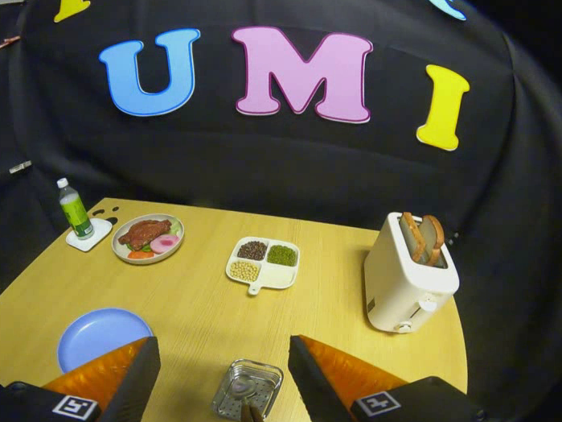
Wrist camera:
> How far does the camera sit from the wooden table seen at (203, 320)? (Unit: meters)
Roughly 0.441 meters.
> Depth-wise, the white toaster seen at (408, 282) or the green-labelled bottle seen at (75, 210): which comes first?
The white toaster.
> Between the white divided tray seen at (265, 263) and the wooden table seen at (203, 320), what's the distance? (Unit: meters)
Roughly 0.207 meters.
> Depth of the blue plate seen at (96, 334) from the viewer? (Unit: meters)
Roughly 0.357 meters.
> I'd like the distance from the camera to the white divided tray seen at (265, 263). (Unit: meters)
Roughly 0.587 meters.
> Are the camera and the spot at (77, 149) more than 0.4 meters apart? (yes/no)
Yes.
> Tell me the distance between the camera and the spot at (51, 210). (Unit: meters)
Roughly 0.847 meters.
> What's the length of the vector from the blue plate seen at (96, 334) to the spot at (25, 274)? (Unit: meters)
Roughly 0.393 meters.
